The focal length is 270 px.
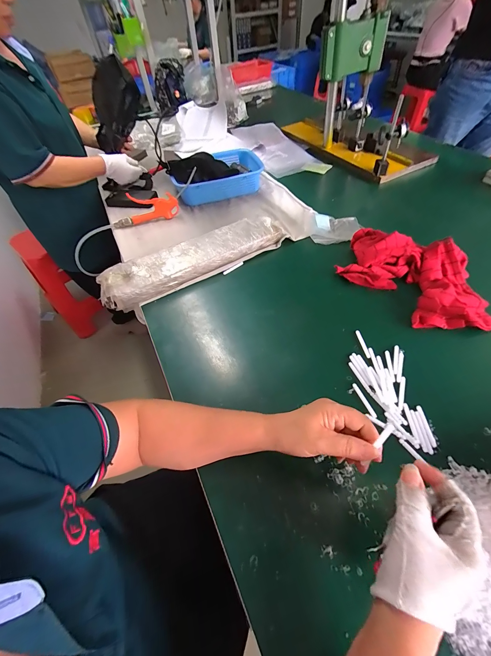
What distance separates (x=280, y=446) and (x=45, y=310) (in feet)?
5.64

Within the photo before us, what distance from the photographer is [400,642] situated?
0.675 ft

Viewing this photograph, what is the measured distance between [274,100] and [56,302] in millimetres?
1645

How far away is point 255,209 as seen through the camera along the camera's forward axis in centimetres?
78.0

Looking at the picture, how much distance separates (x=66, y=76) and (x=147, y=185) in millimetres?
1384

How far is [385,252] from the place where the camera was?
22.61 inches

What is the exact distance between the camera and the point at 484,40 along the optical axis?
1.01 m

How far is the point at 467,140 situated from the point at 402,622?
183.1 centimetres

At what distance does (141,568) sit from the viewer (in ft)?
1.36

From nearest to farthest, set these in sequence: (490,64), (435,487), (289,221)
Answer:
(435,487), (289,221), (490,64)

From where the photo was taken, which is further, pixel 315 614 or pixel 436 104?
pixel 436 104

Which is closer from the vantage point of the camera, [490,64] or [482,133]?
[490,64]

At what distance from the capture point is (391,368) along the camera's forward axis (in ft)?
1.50

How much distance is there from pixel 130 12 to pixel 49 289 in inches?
51.54

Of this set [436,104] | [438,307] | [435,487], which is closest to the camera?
[435,487]

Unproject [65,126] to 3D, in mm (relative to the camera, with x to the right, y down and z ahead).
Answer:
(-478, -535, 715)

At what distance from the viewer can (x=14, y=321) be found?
152.3cm

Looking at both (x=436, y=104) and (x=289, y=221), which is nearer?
(x=289, y=221)

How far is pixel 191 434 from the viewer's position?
0.35 meters

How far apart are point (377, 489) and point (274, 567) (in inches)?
6.30

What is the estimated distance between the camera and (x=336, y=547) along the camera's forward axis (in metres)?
0.32

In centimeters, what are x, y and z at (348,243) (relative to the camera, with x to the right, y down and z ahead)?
(25.7, -21.1, 67.4)

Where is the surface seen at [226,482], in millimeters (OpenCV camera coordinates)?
(-26, 211, 368)
